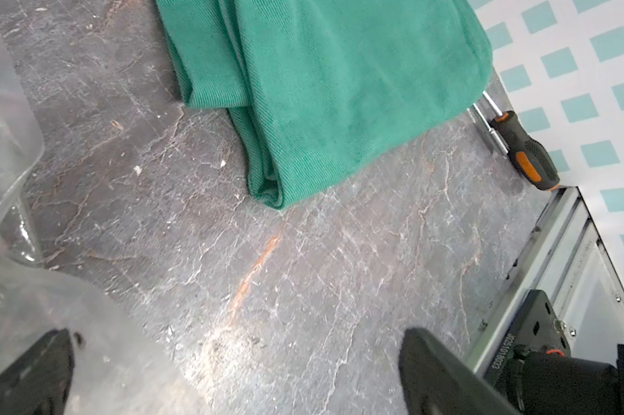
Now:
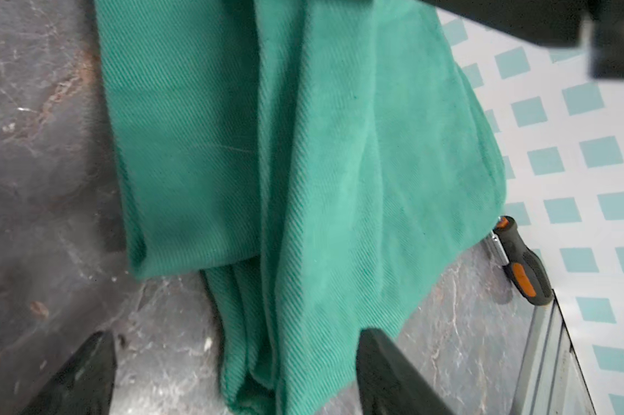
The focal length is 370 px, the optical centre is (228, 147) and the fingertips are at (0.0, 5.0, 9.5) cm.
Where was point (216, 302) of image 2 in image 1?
[239, 134]
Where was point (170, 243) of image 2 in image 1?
[208, 87]
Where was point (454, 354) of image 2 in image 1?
[444, 214]
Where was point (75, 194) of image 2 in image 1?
[130, 66]
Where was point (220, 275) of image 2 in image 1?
[240, 116]
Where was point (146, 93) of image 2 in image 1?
[181, 5]
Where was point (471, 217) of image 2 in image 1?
[455, 88]
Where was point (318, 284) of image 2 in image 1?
[286, 110]
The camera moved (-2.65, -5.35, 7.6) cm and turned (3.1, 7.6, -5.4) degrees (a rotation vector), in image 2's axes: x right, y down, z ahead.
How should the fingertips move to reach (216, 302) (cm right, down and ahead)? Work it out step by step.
Match in image 1: (239, 134)
Lens distortion: small
Without the rotation = (239, 134) rotated by (-3.1, -7.6, 5.4) degrees = (190, 153)
Disparity in y = 153 - 302 = -149 px
Pixels from centre = 153 - 147 = 6 px
Depth = (focal length * move down - pixels from centre * move ahead) / disparity = (370 * (-5.35) - 6 * 7.6) / (-149) = (-1979.5 - 45.6) / (-149) = -2025.1 / (-149) = 13.6 cm
Right of the camera ≈ -0.4 cm
Down from the camera ≈ 5.3 cm
Offset = (right, down, depth) - fingertips = (-0.4, 5.3, 13.6) - (0.0, 5.0, 9.5) = (-0.4, 0.3, 4.1) cm
Is that point where the fingertips would close? no
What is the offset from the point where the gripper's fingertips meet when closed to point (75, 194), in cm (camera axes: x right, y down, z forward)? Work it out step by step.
Match in image 1: (130, 66)
Lens distortion: small, but non-square pixels can throw off triangulation
Depth by eye ≈ 12.7 cm
Right of the camera = (x - centre x) * depth / focal length = (75 - 228) * 12.7 / 370 = -5.3 cm
Down from the camera = (y - centre y) * depth / focal length = (194 - 147) * 12.7 / 370 = 1.6 cm
Offset = (right, down, depth) - fingertips = (-5.3, 1.6, 12.7) - (0.0, 5.0, 9.5) = (-5.3, -3.4, 3.2) cm
Is that point where the fingertips would close? no
